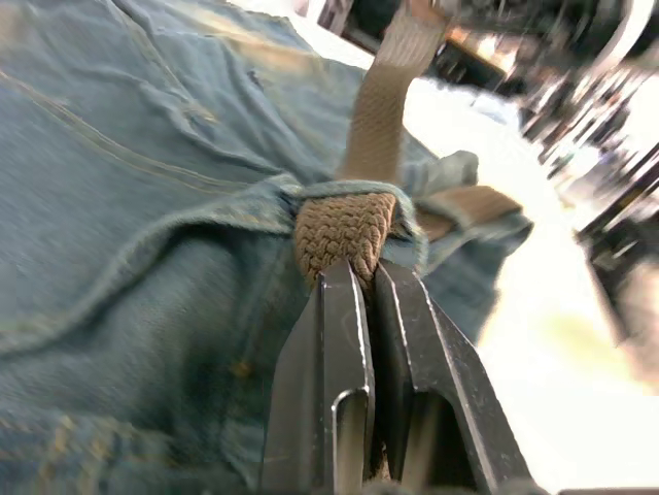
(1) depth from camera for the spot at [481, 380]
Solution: 6.2 centimeters
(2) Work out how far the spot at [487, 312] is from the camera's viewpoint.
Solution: 24.4 centimeters
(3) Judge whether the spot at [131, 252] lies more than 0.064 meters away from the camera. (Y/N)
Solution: Y
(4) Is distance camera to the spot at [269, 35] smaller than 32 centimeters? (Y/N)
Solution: N
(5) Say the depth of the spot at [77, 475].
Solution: 9.8 centimeters
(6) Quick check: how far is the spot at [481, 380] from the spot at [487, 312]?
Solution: 19.7 centimeters
